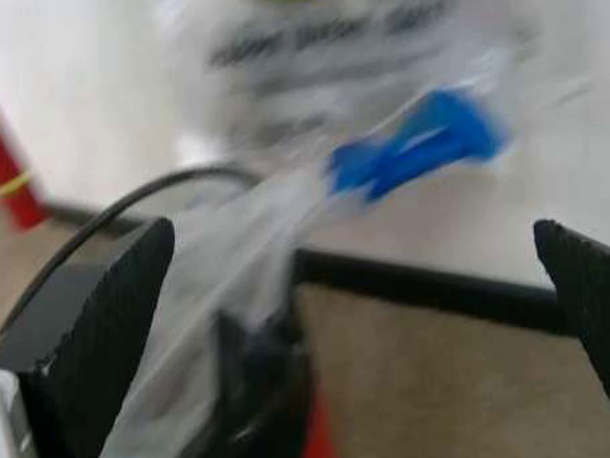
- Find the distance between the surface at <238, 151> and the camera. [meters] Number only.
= 0.442
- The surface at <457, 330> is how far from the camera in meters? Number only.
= 0.524
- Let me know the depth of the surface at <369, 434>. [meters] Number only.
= 0.482
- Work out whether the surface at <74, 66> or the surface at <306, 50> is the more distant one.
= surface at <74, 66>
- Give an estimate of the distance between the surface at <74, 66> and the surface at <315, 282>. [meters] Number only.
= 0.442
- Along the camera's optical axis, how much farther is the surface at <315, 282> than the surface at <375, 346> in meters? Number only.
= 0.092
